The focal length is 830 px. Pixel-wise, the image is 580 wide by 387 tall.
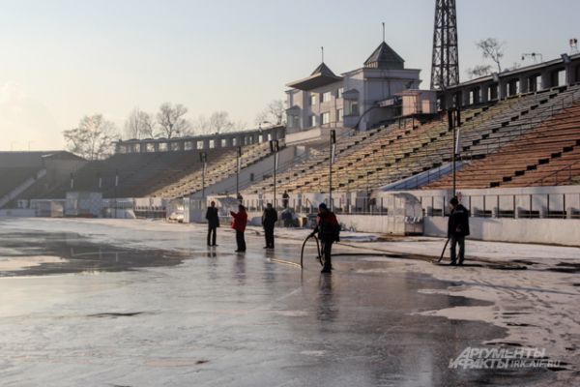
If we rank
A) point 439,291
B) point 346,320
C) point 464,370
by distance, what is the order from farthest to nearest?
point 439,291 → point 346,320 → point 464,370

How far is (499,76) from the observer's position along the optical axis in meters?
75.1

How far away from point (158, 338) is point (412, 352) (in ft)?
10.9

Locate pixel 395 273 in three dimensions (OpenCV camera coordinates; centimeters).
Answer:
(271, 204, 2127)

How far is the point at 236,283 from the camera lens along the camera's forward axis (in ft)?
59.9

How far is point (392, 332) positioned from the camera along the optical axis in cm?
1107

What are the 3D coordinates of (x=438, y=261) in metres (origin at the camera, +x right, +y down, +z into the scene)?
(4.36, 2.00, 24.39)

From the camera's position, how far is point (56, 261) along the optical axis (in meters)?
25.2

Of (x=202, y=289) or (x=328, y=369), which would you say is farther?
(x=202, y=289)

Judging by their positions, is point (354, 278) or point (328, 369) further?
point (354, 278)

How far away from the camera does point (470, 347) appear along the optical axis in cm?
977

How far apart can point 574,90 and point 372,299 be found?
5151 centimetres

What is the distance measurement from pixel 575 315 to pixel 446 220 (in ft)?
97.5

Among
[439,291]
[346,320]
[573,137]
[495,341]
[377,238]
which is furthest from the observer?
[573,137]

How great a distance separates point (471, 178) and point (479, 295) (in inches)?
1301

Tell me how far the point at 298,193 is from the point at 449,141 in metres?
12.4

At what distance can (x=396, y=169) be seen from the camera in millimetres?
60719

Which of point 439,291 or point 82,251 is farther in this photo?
point 82,251

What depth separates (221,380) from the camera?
8016 millimetres

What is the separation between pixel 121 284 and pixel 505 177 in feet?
102

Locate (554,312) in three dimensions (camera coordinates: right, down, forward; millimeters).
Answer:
(4110, 1856, 12898)

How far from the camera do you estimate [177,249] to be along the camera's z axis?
32.6 meters

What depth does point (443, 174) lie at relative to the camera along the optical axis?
5312cm
